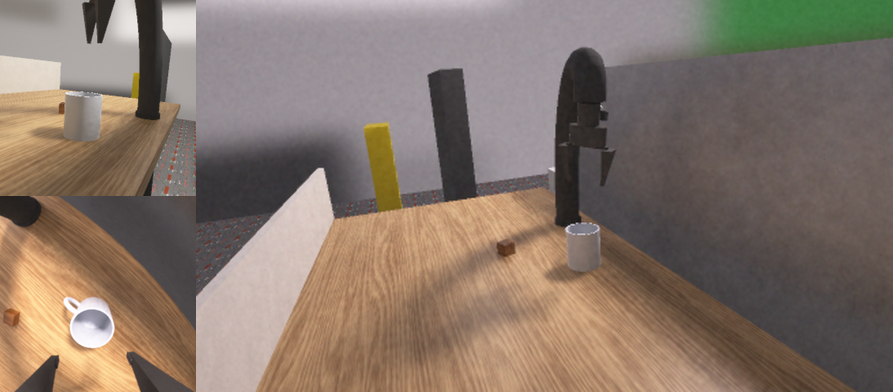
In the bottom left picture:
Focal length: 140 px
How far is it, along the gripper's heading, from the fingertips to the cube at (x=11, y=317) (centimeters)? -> The approach-axis offset between the TCP and the cube at (x=11, y=317) is 20.2cm.
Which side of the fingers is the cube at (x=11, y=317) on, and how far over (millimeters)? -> The side offset from the fingertips to the cube at (x=11, y=317) works out to 209mm to the left.
